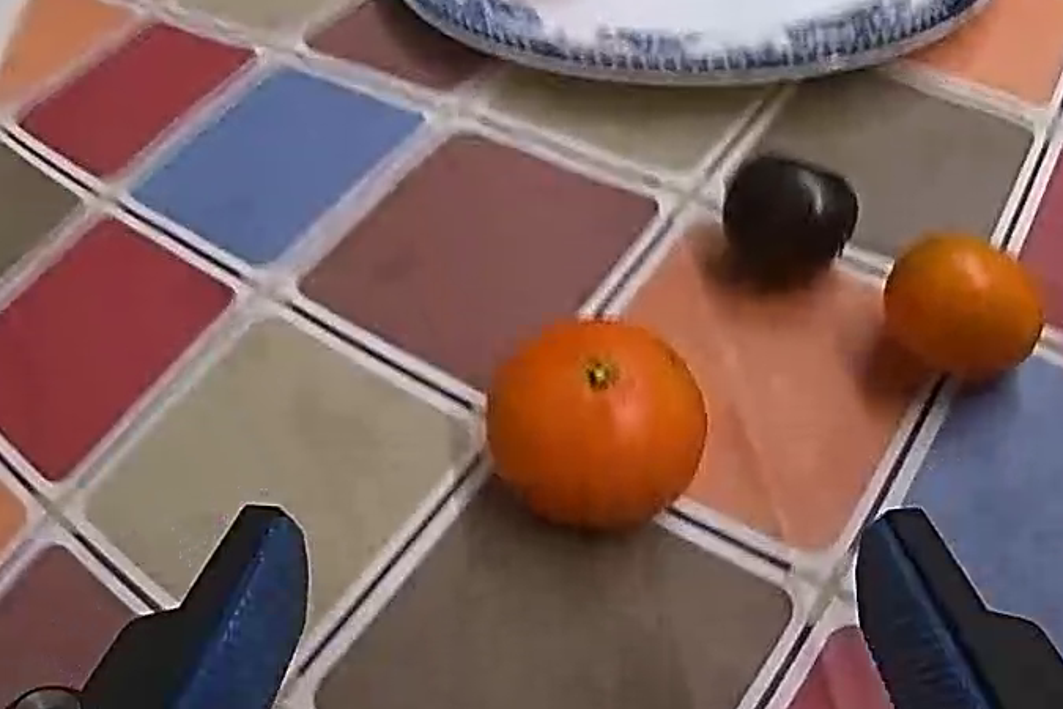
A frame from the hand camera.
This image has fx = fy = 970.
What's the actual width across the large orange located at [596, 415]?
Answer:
approx. 3.9 centimeters
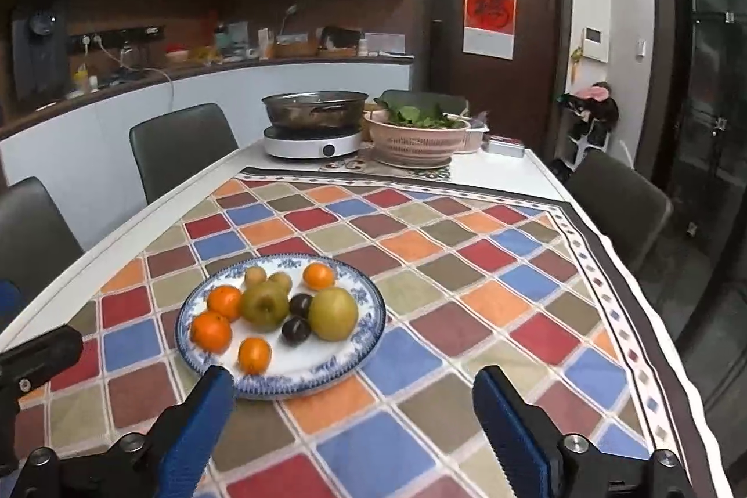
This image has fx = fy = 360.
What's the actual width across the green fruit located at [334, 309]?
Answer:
approx. 4.5 centimeters
